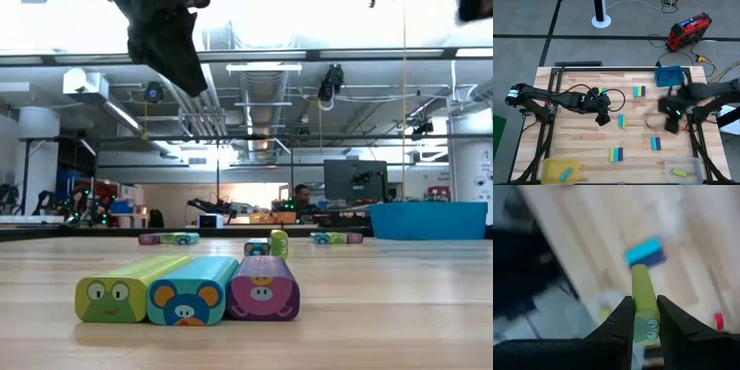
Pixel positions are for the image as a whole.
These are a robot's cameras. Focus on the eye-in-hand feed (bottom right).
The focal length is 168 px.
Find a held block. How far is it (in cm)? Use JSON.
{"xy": [645, 308], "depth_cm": 8.8}
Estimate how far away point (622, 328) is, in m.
0.065
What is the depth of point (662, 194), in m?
0.298
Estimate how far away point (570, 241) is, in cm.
39.7
